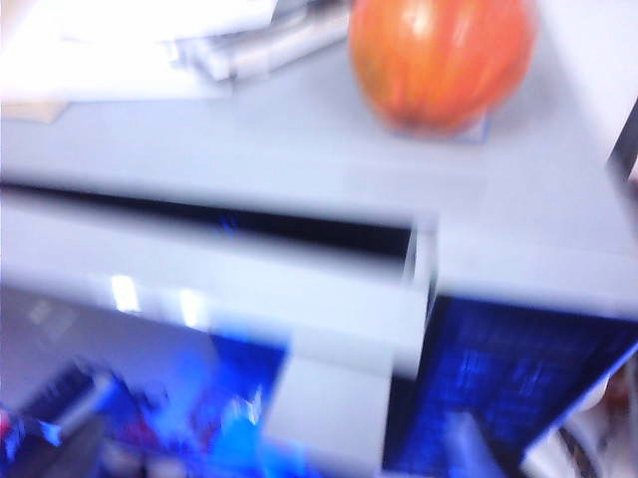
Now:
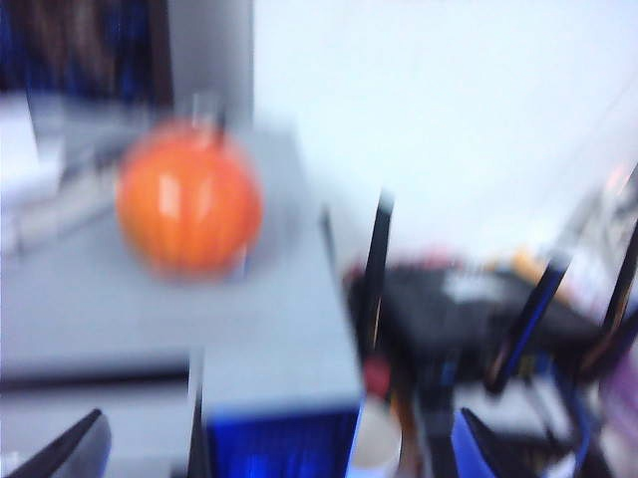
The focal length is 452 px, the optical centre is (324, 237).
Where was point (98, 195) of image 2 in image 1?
[310, 29]
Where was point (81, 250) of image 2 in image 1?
[292, 88]
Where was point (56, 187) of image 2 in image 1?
[269, 19]
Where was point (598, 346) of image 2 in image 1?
out of view
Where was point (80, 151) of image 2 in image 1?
out of view
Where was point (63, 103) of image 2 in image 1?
out of view
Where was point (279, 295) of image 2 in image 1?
[533, 170]
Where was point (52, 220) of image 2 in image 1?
[263, 51]
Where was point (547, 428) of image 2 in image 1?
out of view
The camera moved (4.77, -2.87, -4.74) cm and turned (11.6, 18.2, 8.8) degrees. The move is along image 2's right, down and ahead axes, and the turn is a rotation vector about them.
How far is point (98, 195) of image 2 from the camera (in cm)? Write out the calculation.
In image 1: (310, 29)
Lens distortion: small
Without the rotation = (310, 29) rotated by (-11.6, -18.2, -8.8) degrees = (140, 137)
Parallax in y = 137 - 195 = -58 px
Pixels from centre = 137 - 237 = -100 px
Depth = (focal length * move down - pixels from centre * move ahead) / parallax = (452 * (-2.87) - (-100) * (-4.74)) / (-58) = (-1297.24 - 474) / (-58) = -1771.24 / (-58) = 30.5 cm
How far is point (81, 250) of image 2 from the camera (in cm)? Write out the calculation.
In image 1: (292, 88)
Lens distortion: small
Without the rotation = (292, 88) rotated by (-11.6, -18.2, -8.8) degrees = (127, 195)
Parallax in y = 195 - 250 = -55 px
Pixels from centre = 195 - 237 = -42 px
Depth = (focal length * move down - pixels from centre * move ahead) / parallax = (452 * (-2.87) - (-42) * (-4.74)) / (-55) = (-1297.24 - 199.08) / (-55) = -1496.32 / (-55) = 27.2 cm
